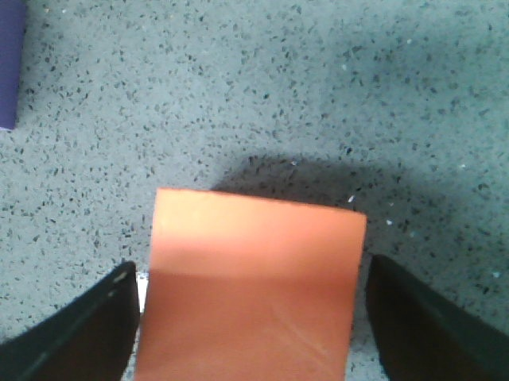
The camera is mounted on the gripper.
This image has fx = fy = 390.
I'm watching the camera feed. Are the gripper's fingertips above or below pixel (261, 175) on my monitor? Below.
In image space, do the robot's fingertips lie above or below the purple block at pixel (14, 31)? Below.
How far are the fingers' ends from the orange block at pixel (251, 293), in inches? Approximately 0.4 inches.
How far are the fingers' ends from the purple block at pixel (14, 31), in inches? Approximately 6.4 inches.
